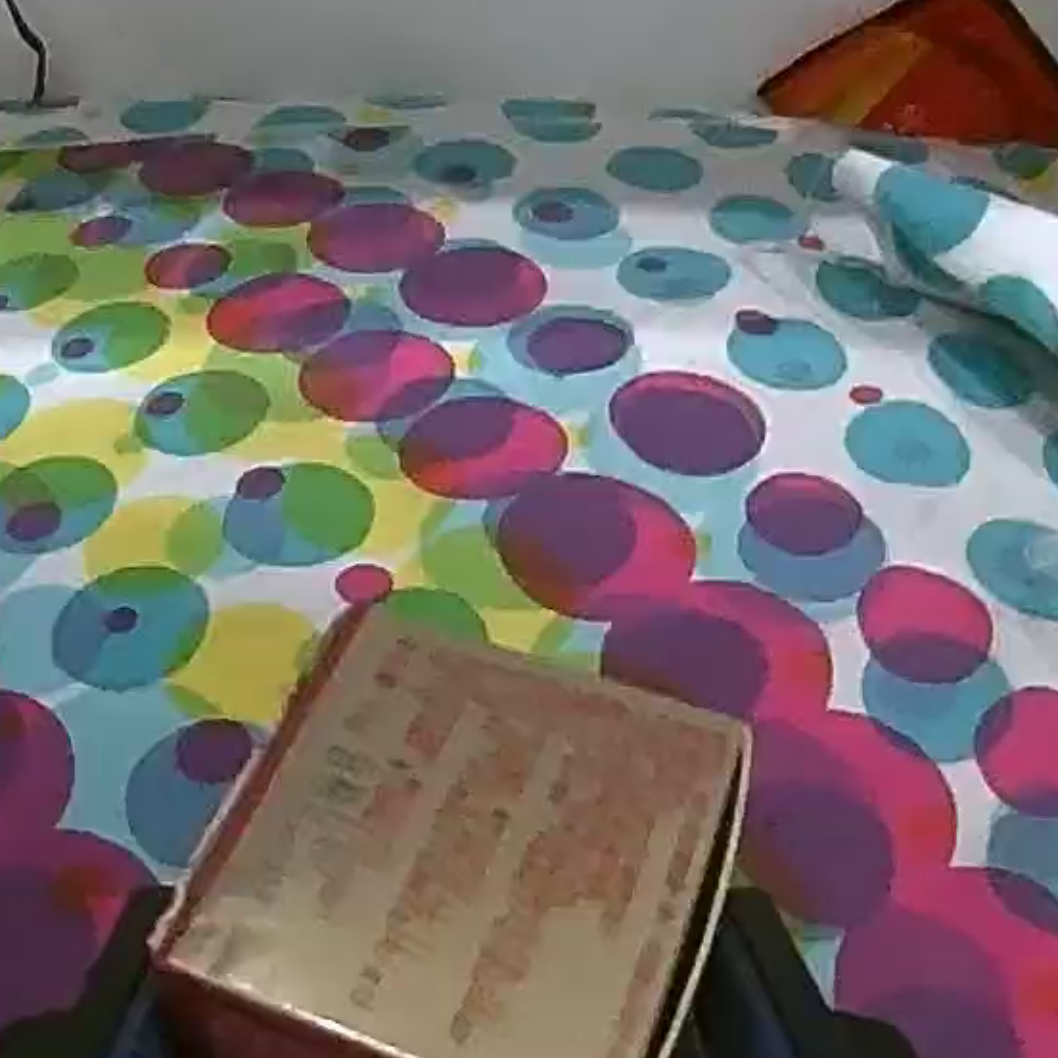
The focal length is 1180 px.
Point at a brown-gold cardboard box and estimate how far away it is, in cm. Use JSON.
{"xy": [466, 873], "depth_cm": 9.6}
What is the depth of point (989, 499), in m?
0.193
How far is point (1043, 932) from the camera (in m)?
0.137
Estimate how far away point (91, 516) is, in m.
0.193
